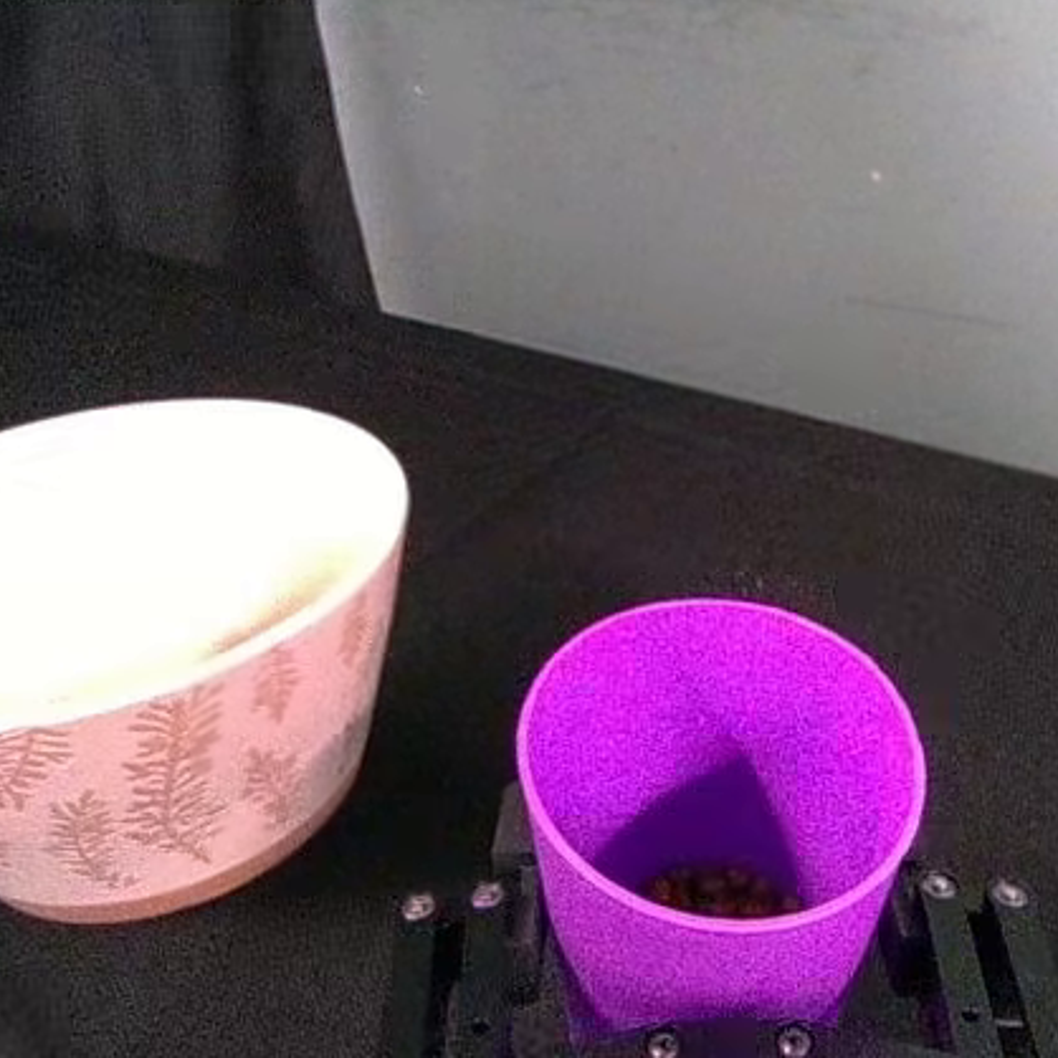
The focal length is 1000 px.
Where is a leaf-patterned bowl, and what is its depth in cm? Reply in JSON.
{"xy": [132, 758], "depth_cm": 18.0}
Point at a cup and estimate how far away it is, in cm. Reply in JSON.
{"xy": [699, 717], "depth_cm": 15.9}
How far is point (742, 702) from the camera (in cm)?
15.7
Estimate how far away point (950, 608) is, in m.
0.32
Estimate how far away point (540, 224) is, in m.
0.85
